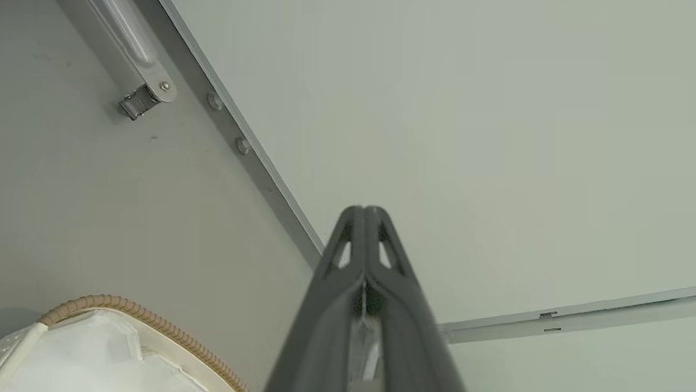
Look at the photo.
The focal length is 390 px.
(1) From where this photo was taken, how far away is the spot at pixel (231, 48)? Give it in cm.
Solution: Approximately 63.4 cm.
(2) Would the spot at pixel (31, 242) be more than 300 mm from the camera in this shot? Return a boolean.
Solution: True
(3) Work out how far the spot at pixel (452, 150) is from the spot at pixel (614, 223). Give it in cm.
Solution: Approximately 32.0 cm.
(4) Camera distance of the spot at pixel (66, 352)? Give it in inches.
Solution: Approximately 13.8 in.
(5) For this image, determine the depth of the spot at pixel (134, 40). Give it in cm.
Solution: Approximately 52.3 cm.
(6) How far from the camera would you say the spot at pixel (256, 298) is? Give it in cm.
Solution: Approximately 73.0 cm.
